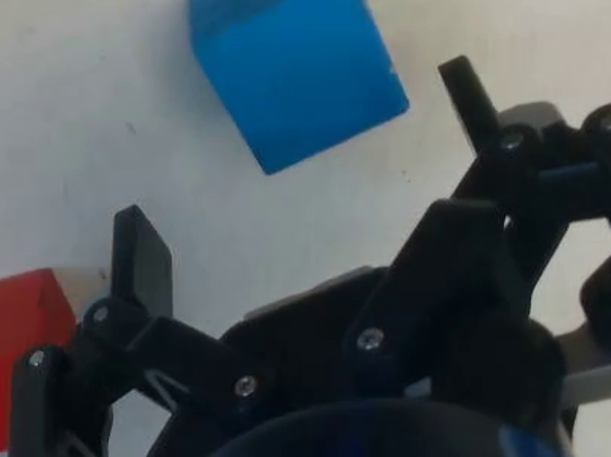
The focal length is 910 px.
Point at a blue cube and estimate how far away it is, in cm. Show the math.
Pixel: (290, 49)
Opposite edges: (212, 82), (368, 10)
Apparent size = sqrt((368 - 212)^2 + (82 - 10)^2) = 172 px
Actual size ≈ 4.6 cm
Depth = focal length * actual size / apparent size = 910 * 4.6 / 172 = 24.3 cm
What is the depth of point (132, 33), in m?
0.309
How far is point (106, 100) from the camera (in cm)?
32.5
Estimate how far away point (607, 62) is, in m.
0.316
